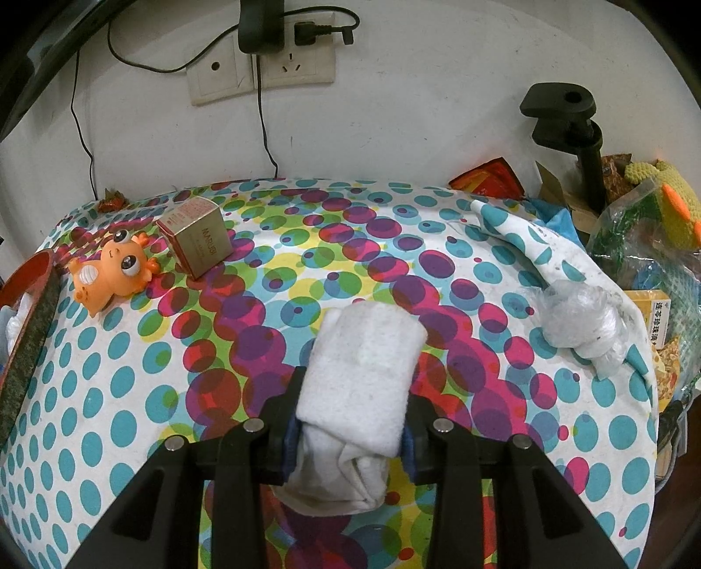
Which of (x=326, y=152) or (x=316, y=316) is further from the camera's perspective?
(x=326, y=152)

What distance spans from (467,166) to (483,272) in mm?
154

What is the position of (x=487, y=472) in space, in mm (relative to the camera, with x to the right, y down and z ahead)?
(44, 52, 62)

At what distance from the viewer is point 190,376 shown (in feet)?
0.436

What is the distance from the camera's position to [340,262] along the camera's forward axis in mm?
191

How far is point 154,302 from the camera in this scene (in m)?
0.171

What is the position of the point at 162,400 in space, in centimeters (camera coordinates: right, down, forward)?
(-10.6, 5.7, 12.1)

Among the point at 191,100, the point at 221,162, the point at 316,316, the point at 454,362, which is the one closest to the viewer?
the point at 454,362

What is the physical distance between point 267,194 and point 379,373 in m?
0.253

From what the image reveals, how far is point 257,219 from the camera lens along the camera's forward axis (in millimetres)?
235

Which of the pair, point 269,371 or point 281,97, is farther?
point 281,97

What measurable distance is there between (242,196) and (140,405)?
9.31 inches

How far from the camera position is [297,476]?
79 mm

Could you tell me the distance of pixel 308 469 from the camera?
0.079 meters

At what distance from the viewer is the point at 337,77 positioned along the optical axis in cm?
19.8

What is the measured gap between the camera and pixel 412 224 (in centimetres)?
22.3

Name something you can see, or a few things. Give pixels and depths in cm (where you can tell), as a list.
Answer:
- small gold box (197, 237): 16.7 cm
- orange toy (114, 272)
- dotted bench (132, 394): 12.1 cm
- rolled white cloth (359, 372): 8.3 cm
- crumpled clear bag (583, 328)

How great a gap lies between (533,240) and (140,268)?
0.309 metres
